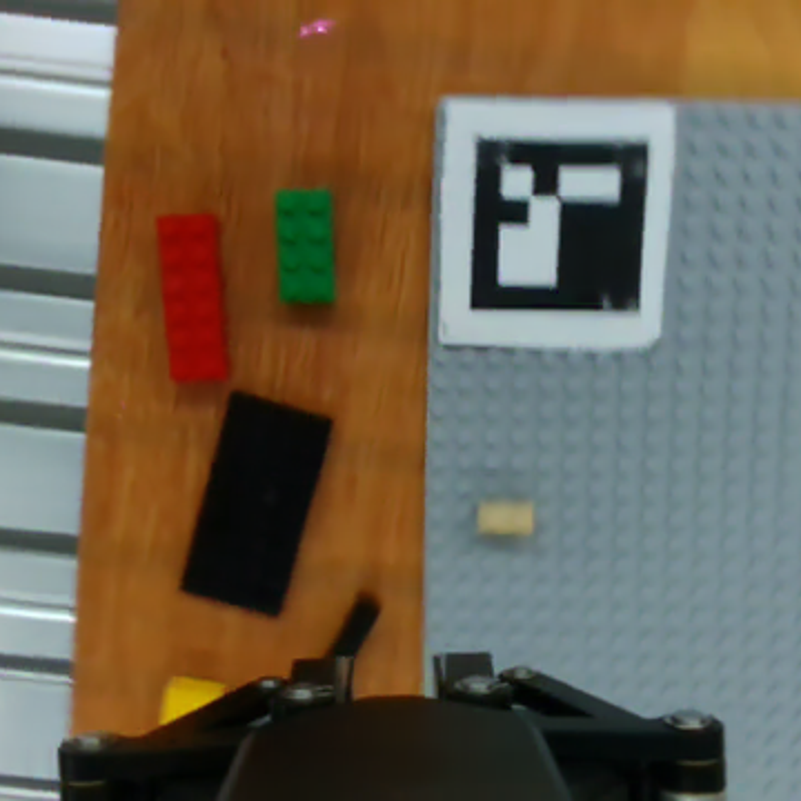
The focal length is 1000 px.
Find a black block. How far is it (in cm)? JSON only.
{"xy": [272, 441], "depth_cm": 30.1}
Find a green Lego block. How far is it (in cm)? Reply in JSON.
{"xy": [303, 203], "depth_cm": 28.6}
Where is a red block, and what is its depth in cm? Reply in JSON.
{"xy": [194, 312], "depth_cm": 29.1}
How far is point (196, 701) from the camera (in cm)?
30.7
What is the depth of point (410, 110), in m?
0.293
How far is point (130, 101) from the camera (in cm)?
29.4
